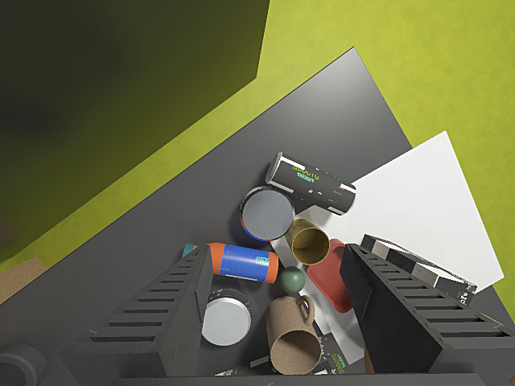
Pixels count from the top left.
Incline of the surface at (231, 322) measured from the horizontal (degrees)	0
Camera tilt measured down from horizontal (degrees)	82
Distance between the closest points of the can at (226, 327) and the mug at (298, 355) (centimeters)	2.7
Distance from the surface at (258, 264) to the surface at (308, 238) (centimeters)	10.1
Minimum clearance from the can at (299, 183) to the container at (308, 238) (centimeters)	2.8
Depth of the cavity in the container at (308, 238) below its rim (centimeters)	5.7
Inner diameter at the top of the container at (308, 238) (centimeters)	5.4
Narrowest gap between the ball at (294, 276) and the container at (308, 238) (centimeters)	2.5
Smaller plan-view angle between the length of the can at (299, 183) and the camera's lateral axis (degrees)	24
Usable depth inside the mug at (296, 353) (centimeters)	7.8
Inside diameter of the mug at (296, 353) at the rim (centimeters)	7.3
